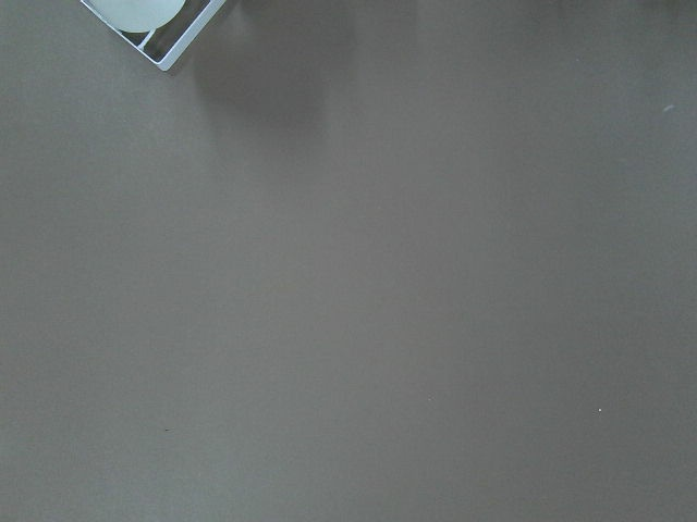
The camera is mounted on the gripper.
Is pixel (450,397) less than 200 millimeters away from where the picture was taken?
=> No
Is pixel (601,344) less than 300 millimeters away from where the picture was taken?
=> No
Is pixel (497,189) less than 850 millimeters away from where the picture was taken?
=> Yes
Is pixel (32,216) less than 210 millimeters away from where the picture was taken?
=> No
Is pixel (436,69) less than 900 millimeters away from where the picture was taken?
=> Yes
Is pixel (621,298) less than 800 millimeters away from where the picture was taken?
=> Yes
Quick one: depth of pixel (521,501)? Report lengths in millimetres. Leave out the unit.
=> 401
